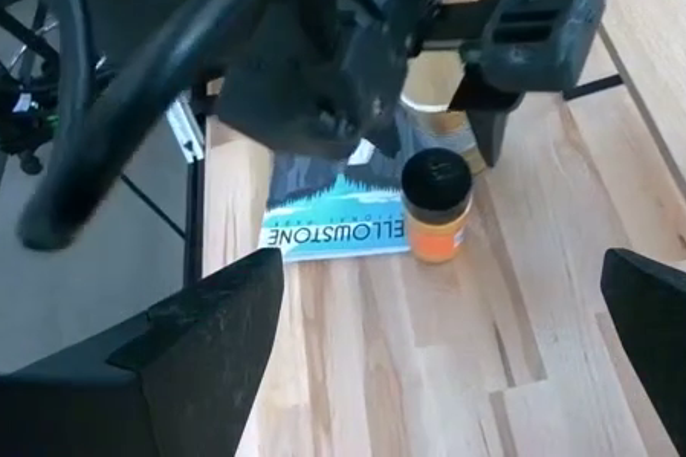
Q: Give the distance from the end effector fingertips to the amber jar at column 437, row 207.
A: 192 mm
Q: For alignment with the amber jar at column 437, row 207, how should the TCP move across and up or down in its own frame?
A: 12 mm to the right; 63 mm down
